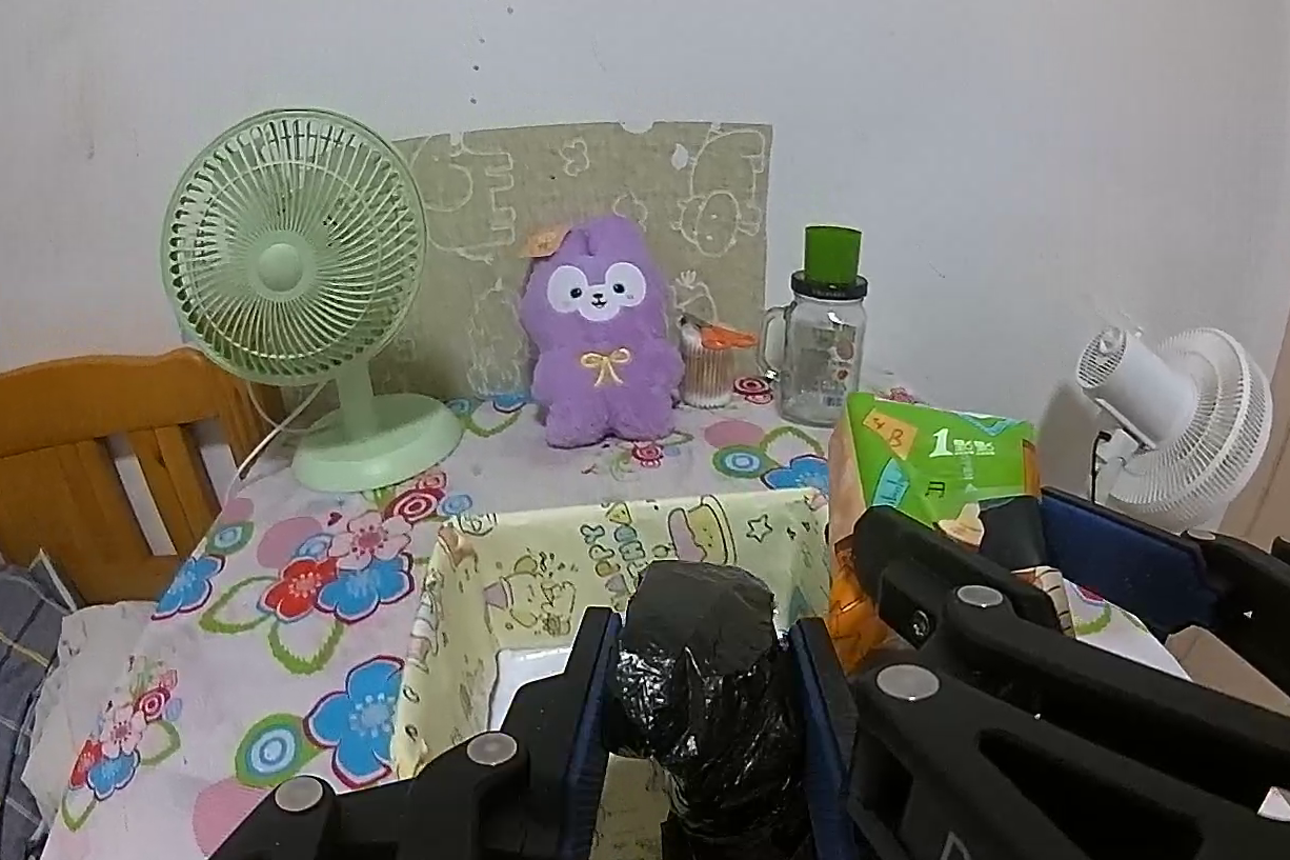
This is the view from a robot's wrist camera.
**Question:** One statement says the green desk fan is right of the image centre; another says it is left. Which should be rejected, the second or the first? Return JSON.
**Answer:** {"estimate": "the first"}

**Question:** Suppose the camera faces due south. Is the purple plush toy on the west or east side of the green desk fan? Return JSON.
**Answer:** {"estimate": "west"}

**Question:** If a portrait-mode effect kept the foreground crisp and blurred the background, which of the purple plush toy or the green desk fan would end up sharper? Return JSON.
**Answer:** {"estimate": "the green desk fan"}

